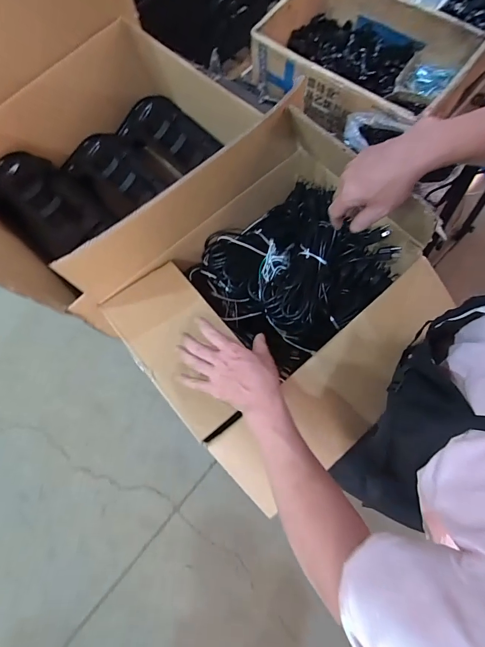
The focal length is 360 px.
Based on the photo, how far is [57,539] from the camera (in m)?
1.474

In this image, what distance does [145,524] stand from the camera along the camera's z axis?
148.7 centimetres

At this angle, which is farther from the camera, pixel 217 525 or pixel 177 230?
pixel 217 525

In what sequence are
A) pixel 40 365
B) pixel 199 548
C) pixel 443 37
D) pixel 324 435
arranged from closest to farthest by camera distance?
pixel 324 435
pixel 443 37
pixel 199 548
pixel 40 365

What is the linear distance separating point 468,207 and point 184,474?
1616 mm

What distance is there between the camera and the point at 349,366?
0.627 meters

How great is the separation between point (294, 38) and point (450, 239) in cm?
104.3

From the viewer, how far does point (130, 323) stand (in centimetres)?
68.3

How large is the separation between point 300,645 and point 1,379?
1.776m

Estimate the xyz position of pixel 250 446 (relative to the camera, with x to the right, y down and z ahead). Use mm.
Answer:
(14, 202, 595)

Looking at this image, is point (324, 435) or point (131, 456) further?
point (131, 456)

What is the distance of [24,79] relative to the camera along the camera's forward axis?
0.958 metres

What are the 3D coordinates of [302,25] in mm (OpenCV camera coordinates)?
(183, -904, 1100)

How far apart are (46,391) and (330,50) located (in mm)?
1955

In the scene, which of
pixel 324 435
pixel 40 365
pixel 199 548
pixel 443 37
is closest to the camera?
pixel 324 435

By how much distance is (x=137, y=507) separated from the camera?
59.05 inches

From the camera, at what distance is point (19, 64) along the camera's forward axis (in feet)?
3.037

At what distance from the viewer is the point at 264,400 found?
517 millimetres

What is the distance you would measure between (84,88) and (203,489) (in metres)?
1.426

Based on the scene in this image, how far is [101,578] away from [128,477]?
392mm

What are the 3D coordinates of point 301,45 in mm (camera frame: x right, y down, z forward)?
(180, -847, 1106)

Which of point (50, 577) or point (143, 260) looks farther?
point (50, 577)

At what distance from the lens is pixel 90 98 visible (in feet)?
3.337
